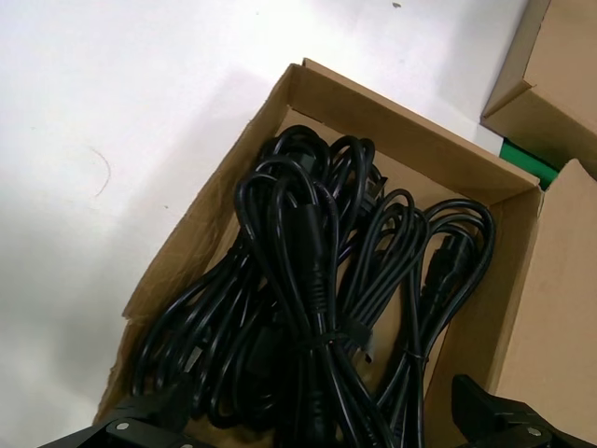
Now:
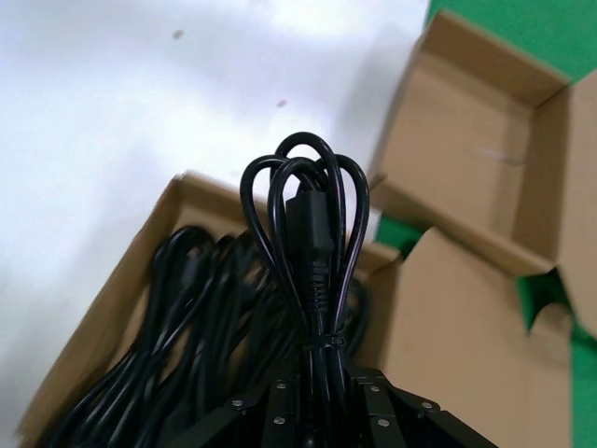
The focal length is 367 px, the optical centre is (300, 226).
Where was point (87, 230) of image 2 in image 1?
[186, 122]
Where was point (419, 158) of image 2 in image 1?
[552, 83]
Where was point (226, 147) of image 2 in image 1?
[336, 47]
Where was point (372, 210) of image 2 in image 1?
[495, 136]
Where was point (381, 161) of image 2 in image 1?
[526, 69]
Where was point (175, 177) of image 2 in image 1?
[294, 64]
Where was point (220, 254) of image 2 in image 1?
[332, 160]
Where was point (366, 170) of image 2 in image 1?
[491, 90]
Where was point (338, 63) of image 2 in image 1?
out of view
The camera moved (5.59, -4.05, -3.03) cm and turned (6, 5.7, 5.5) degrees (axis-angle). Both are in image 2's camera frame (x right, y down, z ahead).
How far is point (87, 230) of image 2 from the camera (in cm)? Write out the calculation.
In image 1: (186, 122)
Lens distortion: small
With the camera's turn undone = (186, 122) rotated by (-6, -5.7, -5.5) degrees = (140, 173)
Shift in y = 173 − 230 = -57 px
Pixels from centre = 173 − 226 = -53 px
Depth = (focal length × move down − pixels from centre × move ahead) ÷ shift = (367 × (-4.05) − (-53) × (-3.03)) ÷ (-57) = (-1486.35 − 160.59) ÷ (-57) = -1646.94 ÷ (-57) = 28.9 cm
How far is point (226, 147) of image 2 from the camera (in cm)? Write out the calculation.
In image 1: (336, 47)
Lens distortion: small
With the camera's turn undone = (336, 47) rotated by (-6, -5.7, -5.5) degrees = (284, 92)
Shift in x = 284 − 226 = 58 px
Pixels from centre = 284 − 300 = -16 px
Depth = (focal length × move right − pixels from centre × move ahead) ÷ shift = (367 × 5.59 − (-16) × (-3.03)) ÷ 58 = (2051.53 − 48.48) ÷ 58 = 2003.05 ÷ 58 = 34.5 cm
